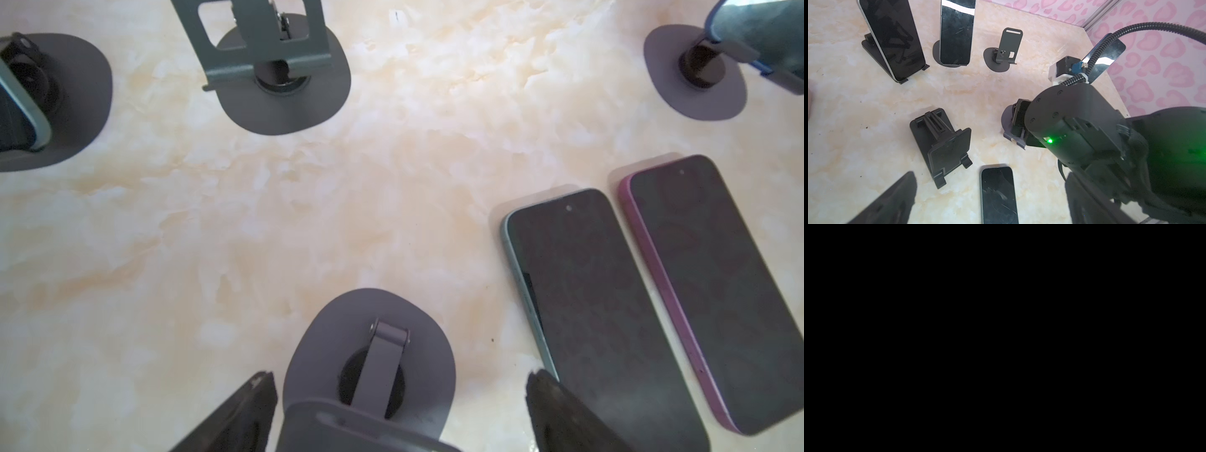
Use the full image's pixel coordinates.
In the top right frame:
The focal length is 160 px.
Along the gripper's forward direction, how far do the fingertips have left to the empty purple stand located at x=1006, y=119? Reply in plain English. 25.7 cm more.
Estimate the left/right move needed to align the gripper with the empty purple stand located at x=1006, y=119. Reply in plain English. My estimate is 4.3 cm right.
